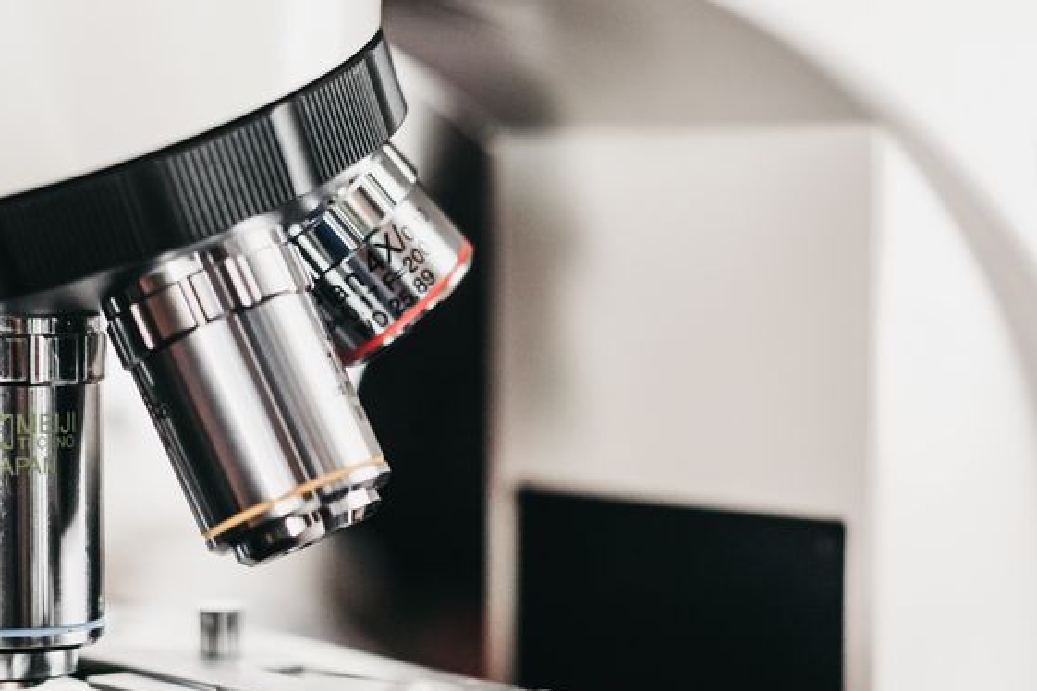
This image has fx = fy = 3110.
Operator: Compare the depth of the red ring on objective lens at (413, 309) and the surface at (856, 643); which is closer to the camera?
Robot: red ring on objective lens at (413, 309)
Operator: How far does the surface at (37, 387) lie from the point of view of this shot, in millimeters? Digits only.
Robot: 388
Operator: Depth estimate for the chrome objective lens barrel at (6, 490), please. (in millimeters) Digits only.
Robot: 389
Operator: Under 900 millimetres from the camera, the surface at (792, 209)?
Robot: yes
Operator: Need depth of the black rubber grip ring at (124, 200) from the camera. (in millimeters) Digits only.
Robot: 360
Operator: what's the real distance the red ring on objective lens at (413, 309) to the black rubber grip ring at (124, 200)
(in millimeters) Digits only.
Robot: 63
